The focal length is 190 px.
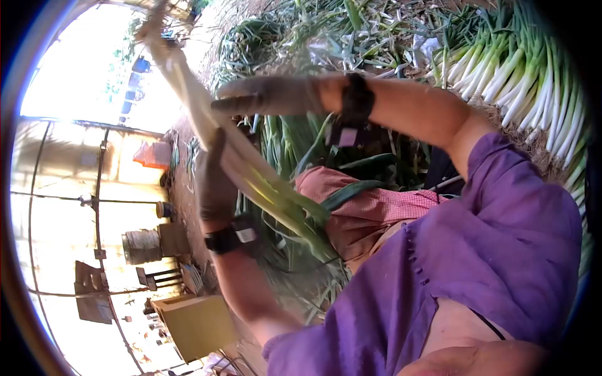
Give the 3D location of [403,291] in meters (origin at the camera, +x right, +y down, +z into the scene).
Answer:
(0.125, 0.129, 0.196)

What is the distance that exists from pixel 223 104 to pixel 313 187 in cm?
36.0

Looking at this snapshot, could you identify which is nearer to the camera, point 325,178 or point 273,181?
point 273,181

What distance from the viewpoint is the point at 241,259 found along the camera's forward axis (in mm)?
277

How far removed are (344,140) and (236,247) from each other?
223mm

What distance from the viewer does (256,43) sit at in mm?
1656

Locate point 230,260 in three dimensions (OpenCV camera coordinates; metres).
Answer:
(-0.119, 0.112, 0.275)

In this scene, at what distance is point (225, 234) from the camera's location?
26.5 cm

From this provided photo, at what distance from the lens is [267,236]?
67.7 cm

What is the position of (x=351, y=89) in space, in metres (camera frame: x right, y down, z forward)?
(0.052, -0.115, 0.195)

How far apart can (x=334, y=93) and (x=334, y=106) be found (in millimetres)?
17

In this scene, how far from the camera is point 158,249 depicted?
2046 mm

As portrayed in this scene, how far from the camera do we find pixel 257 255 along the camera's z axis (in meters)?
0.283

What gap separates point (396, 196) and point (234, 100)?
18.64 inches

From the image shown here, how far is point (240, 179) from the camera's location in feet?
1.001

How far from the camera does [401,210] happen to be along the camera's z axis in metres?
0.459

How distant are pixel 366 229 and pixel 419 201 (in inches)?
6.42

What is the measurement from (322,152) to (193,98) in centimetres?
54.1

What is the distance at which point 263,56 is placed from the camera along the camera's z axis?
1.662m
